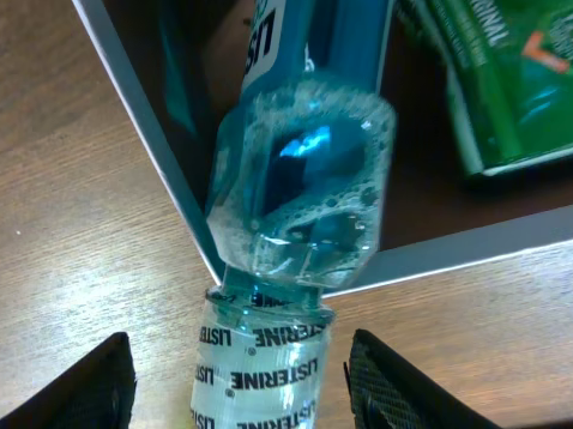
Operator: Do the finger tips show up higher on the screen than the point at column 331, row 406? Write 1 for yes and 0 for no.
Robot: 1
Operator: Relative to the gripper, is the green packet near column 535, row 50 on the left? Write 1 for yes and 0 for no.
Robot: 0
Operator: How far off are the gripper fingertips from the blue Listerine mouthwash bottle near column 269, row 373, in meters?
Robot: 0.012
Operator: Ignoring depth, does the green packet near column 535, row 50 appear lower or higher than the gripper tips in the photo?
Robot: higher
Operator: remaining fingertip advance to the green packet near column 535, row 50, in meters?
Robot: 0.046
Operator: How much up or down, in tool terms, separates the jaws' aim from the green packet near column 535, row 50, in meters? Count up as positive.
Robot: 0.066
